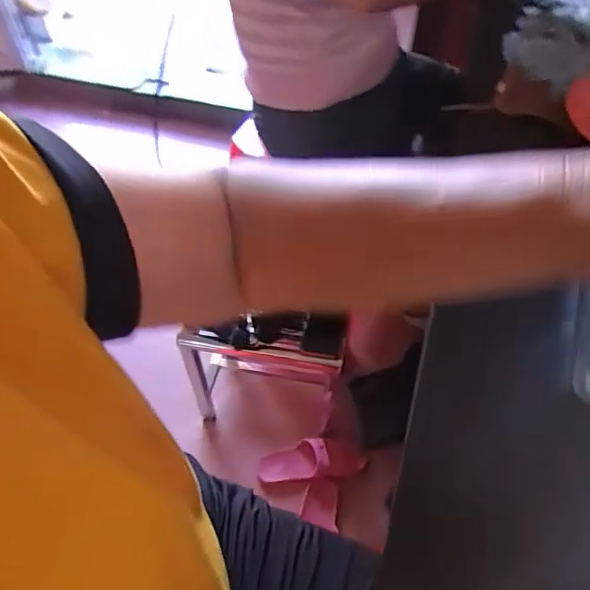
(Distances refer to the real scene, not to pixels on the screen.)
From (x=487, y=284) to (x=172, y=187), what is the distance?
174mm

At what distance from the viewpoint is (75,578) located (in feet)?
0.651

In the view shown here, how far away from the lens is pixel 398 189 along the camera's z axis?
244 millimetres

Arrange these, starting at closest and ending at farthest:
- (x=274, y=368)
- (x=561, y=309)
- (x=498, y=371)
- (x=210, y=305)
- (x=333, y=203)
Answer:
(x=333, y=203) → (x=210, y=305) → (x=561, y=309) → (x=498, y=371) → (x=274, y=368)

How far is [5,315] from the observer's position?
0.193 m

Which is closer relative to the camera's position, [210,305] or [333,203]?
[333,203]

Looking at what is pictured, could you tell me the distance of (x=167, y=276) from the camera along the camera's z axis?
29.5 centimetres

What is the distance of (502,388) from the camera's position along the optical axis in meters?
0.480

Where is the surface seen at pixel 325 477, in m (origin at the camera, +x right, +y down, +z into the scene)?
(0.068, 0.406, 1.015)

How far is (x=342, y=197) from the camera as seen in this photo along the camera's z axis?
0.263m

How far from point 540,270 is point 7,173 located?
0.221m

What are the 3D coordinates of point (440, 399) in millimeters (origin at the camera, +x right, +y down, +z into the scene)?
(158, 116, 509)

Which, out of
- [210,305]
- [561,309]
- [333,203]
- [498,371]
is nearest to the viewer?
[333,203]

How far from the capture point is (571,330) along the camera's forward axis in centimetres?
42.9

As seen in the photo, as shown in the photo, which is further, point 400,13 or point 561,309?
point 400,13

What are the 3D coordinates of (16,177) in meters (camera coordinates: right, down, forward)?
(-0.108, -0.043, 0.207)

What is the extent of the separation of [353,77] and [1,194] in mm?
761

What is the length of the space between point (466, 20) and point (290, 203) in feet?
3.577

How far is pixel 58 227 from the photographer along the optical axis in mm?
214

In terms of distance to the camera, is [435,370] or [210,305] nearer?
[210,305]

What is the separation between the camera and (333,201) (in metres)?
0.265

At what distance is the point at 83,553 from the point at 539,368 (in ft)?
1.375

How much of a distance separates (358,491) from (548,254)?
0.876 m
